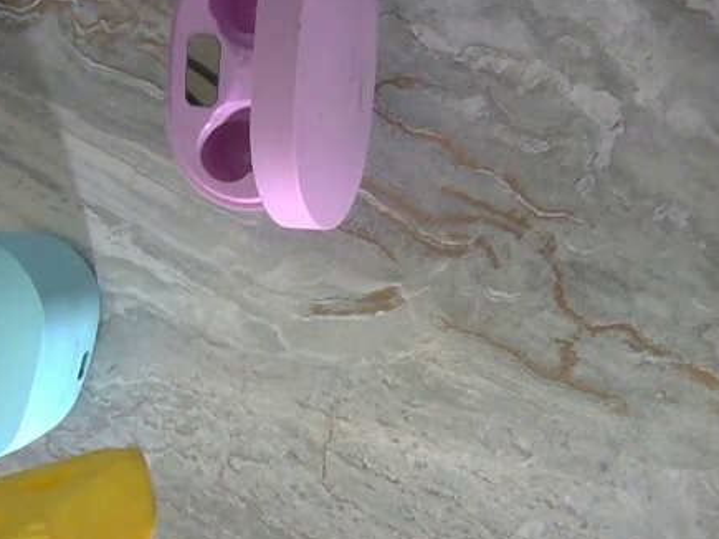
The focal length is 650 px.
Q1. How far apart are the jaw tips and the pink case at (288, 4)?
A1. 7.6 cm

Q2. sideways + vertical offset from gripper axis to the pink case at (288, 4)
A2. left: 2.5 cm and up: 6.1 cm

